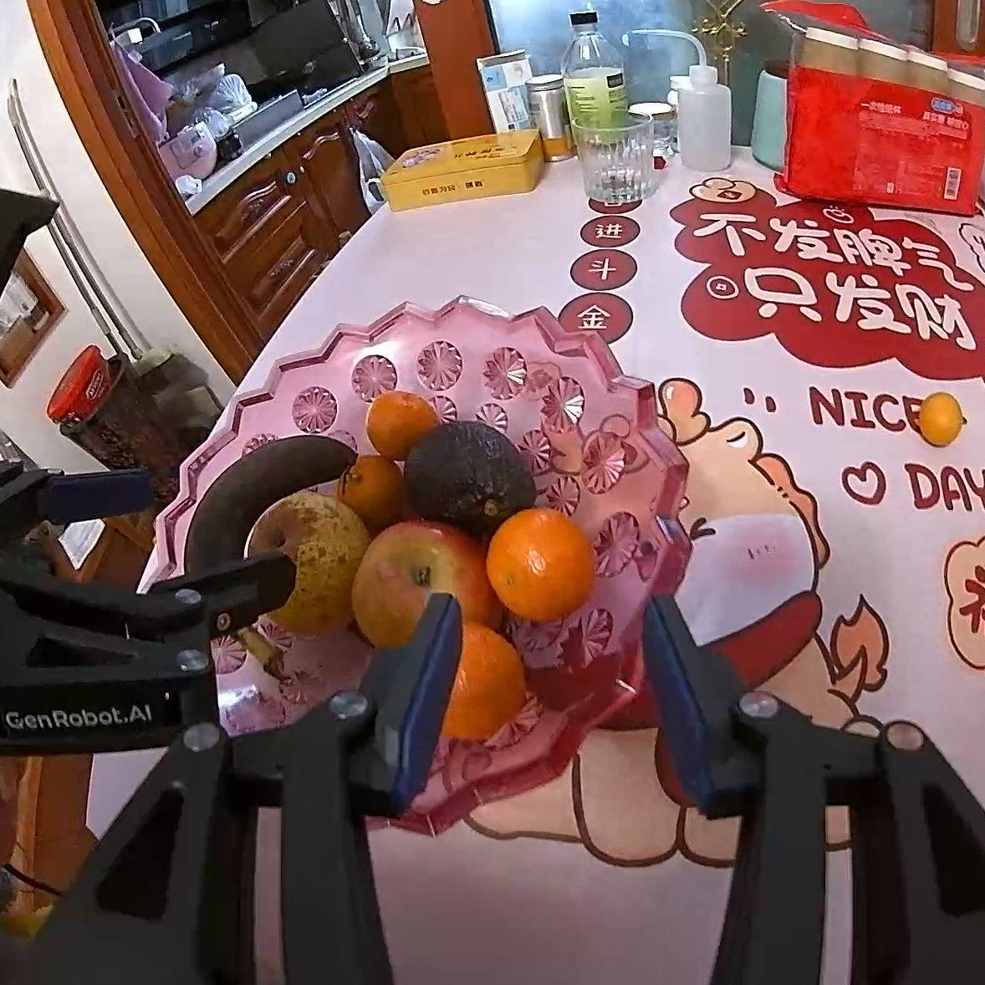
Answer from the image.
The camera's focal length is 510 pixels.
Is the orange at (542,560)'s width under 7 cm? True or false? true
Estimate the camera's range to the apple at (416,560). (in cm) roughly 20.6 cm
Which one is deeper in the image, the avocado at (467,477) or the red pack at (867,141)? the red pack
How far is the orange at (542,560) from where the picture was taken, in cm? roughly 19.1 cm
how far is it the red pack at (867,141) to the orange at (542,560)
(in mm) roughly 524 mm
